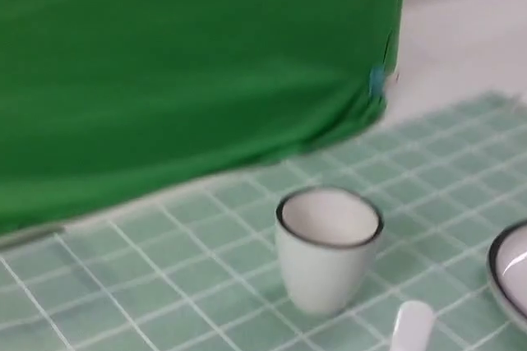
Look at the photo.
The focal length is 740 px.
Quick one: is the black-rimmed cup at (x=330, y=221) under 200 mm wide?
Yes.

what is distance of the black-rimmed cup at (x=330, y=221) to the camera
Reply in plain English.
Relative to the camera, the black-rimmed cup at (x=330, y=221) sits at a depth of 555 mm.

